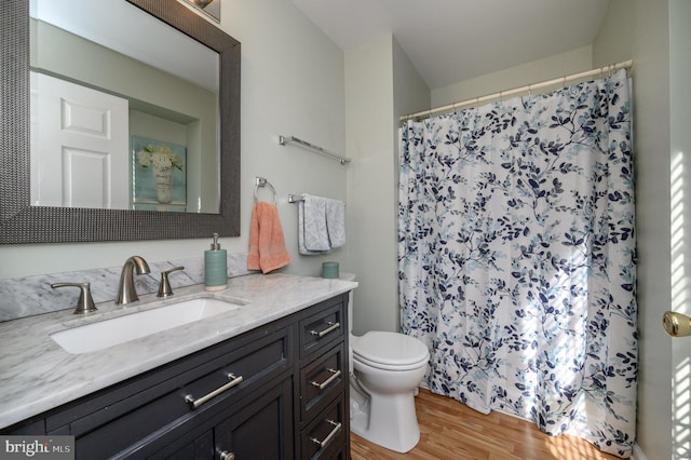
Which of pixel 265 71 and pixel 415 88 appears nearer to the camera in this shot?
pixel 265 71

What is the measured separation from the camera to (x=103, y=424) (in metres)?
0.47

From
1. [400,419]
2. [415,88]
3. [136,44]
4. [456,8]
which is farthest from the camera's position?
[415,88]

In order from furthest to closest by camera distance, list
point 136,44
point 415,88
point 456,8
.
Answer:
point 415,88 > point 456,8 > point 136,44

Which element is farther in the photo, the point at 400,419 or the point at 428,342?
the point at 428,342

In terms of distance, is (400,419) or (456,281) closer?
(400,419)

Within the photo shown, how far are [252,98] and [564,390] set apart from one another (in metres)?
2.23

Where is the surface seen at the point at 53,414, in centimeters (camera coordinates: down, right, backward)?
(28, -44, -42)

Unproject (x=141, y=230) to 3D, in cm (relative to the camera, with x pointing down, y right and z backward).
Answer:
(0, -71, -98)

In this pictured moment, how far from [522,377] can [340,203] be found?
4.88ft

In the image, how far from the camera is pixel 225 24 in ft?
4.23

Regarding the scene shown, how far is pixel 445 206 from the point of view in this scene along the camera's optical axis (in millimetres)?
1819

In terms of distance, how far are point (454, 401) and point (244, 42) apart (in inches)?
93.7

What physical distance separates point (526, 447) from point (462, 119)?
1.84 m

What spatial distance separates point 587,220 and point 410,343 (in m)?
1.13

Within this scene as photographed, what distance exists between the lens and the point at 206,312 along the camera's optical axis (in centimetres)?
99

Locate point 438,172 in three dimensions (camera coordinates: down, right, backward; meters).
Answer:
(-0.38, 0.62, -1.85)

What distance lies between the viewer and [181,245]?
1.10 m

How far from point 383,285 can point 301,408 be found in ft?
3.87

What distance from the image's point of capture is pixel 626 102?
1346 millimetres

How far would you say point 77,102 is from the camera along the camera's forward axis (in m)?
0.85

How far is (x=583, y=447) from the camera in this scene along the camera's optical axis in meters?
1.42

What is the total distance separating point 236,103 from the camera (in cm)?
130
